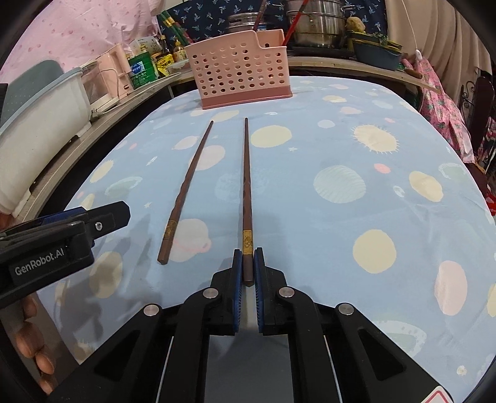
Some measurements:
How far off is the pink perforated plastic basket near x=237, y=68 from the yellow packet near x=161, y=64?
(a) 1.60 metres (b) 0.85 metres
(b) 0.85 metres
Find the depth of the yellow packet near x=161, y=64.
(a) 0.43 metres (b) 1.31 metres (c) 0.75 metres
(c) 0.75 metres
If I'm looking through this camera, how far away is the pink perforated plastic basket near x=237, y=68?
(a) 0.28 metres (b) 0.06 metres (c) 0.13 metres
(a) 0.28 metres
